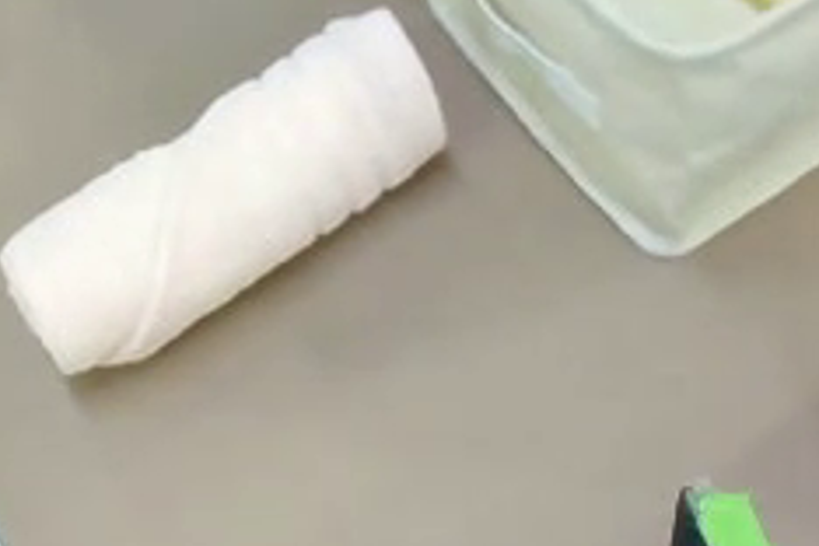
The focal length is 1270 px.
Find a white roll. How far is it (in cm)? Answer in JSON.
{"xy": [134, 257], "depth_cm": 56.1}
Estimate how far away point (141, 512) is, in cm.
56.9
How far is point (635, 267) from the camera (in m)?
0.583
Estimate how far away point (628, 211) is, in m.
0.587
